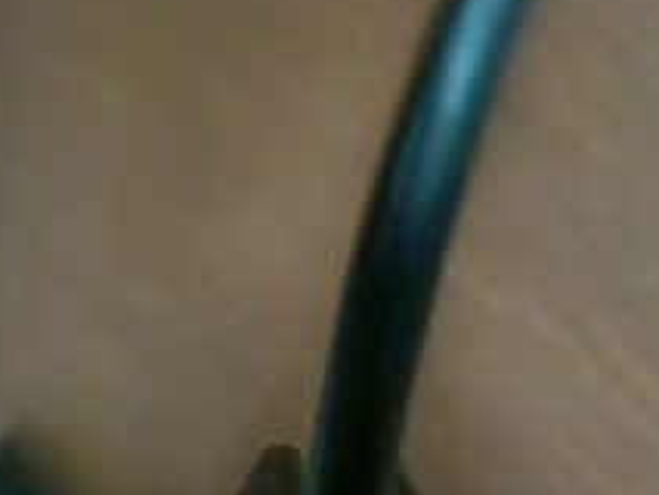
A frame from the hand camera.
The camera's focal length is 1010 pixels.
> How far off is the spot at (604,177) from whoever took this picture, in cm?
13.8
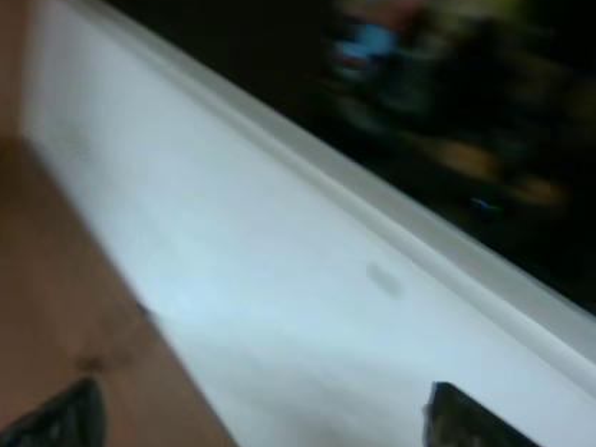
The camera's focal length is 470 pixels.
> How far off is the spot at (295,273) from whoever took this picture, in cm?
52.0
